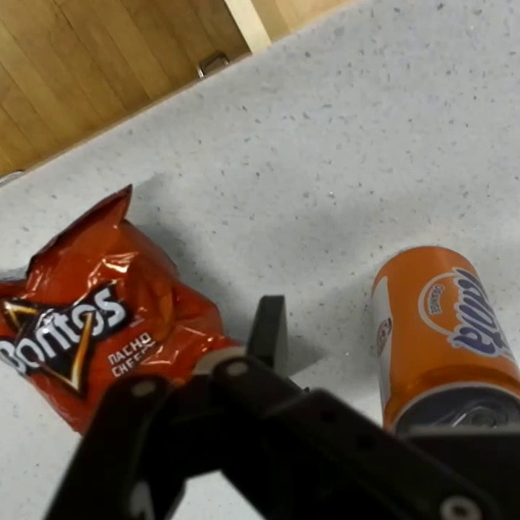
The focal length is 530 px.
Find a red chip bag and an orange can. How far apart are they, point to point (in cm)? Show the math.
Red chip bag: at (101, 318), depth: about 23.0 cm
Orange can: at (451, 380), depth: about 18.9 cm
Offset across the image: about 14.3 cm
Depth offset = 23.0 - 18.9 = 4.1 cm
Straight-line distance = sqrt(offset across the image^2 + depth offset^2) = sqrt(14.3^2 + 4.1^2) = 14.9 cm
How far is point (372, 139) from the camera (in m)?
0.24
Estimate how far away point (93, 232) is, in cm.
22.5
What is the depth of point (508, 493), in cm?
8.3
